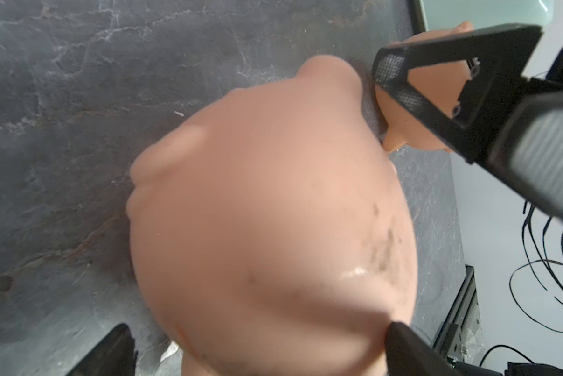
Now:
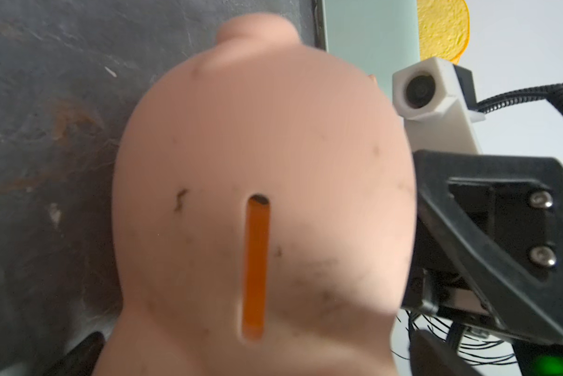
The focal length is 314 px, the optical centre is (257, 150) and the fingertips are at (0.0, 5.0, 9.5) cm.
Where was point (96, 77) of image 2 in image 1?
[169, 122]
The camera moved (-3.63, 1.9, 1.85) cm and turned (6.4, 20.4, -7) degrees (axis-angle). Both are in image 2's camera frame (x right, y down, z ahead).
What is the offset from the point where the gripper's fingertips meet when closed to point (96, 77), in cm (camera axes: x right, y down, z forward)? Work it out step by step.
Match in image 1: (169, 122)
Lens distortion: small
Without the rotation = (169, 122) rotated by (-6.4, -20.4, 7) degrees = (33, 135)
Disparity in x = 33 - 96 = -63 px
Pixels from centre = 33 - 257 = -224 px
Depth = (focal length × move right - pixels from centre × move ahead) / disparity = (314 × (-3.63) - (-224) × 1.85) / (-63) = (-1139.82 - (-414.4)) / (-63) = -725.42 / (-63) = 11.5 cm
Right of the camera ≈ -5.9 cm
Down from the camera ≈ -2.5 cm
From the fingertips = (right, down, depth) - fingertips = (-5.9, -2.5, 11.5) - (0.0, 5.0, 9.5) = (-5.9, -7.5, 2.0) cm
Would closing now pinch that exact spot? no
